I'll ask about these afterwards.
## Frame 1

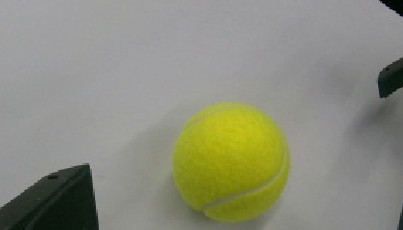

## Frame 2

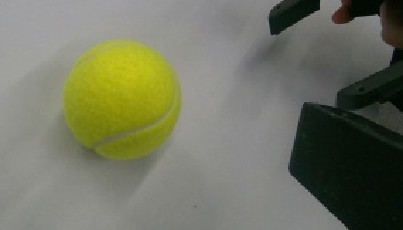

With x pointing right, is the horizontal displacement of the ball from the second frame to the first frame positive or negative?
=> Positive.
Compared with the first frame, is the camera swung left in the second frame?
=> No.
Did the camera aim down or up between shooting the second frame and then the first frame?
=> Up.
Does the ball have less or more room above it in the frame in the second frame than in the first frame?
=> Less.
